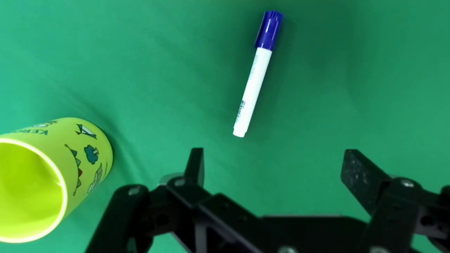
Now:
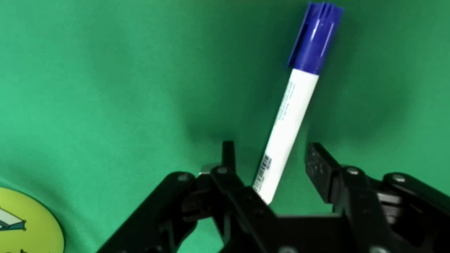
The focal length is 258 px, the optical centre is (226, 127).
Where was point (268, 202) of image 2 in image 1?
[243, 131]
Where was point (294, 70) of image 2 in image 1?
[258, 48]
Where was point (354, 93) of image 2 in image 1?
[296, 65]
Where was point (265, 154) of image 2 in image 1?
[242, 99]
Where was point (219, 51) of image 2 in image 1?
[215, 37]
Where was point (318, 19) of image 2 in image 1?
[269, 19]
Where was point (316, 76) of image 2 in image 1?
[270, 51]
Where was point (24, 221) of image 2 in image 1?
[95, 135]
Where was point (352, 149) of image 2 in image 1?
[297, 101]
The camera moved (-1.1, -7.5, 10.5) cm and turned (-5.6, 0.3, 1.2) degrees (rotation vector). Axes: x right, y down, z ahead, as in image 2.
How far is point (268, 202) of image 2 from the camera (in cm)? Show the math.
In image 1: (243, 131)
Lens distortion: small
With the camera's turn undone = (243, 131) rotated by (5.6, -0.3, -1.2) degrees = (242, 105)
Disparity in y = 105 − 202 = -97 px
Pixels from centre = 105 − 127 = -22 px
Depth = (focal length × move down − pixels from centre × move ahead) / disparity = (258 × (-7.5) − (-22) × 10.5) / (-97) = (-1935 − (-231)) / (-97) = -1704 / (-97) = 17.6 cm
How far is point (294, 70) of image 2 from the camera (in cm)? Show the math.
In image 1: (258, 48)
Lens distortion: small
With the camera's turn undone = (258, 48) rotated by (5.6, -0.3, -1.2) degrees = (256, 19)
Disparity in y = 19 − 70 = -51 px
Pixels from centre = 19 − 127 = -108 px
Depth = (focal length × move down − pixels from centre × move ahead) / disparity = (258 × (-7.5) − (-108) × 10.5) / (-51) = (-1935 − (-1134)) / (-51) = -801 / (-51) = 15.7 cm
